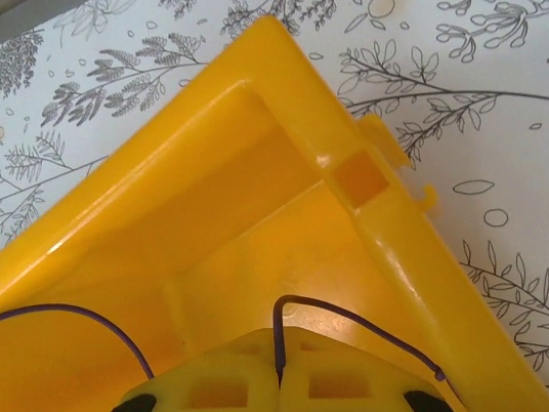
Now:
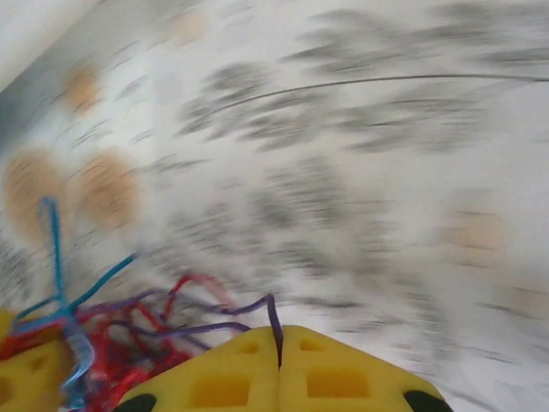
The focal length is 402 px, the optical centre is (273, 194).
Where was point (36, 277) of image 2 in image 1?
out of view
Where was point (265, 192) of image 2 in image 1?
out of view
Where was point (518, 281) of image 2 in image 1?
out of view
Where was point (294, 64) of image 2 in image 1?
out of view
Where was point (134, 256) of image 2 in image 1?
out of view
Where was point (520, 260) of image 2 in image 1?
out of view
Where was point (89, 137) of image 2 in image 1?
out of view
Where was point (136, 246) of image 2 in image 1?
out of view
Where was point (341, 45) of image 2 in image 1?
out of view
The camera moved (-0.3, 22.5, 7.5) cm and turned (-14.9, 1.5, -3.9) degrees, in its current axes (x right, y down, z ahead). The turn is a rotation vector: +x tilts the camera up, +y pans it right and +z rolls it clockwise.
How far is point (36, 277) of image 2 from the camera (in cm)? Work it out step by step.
In image 1: out of view, so can't triangulate
Depth ≈ 16.8 cm
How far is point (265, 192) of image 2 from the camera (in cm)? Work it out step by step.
In image 1: out of view, so can't triangulate
Depth ≈ 11.7 cm
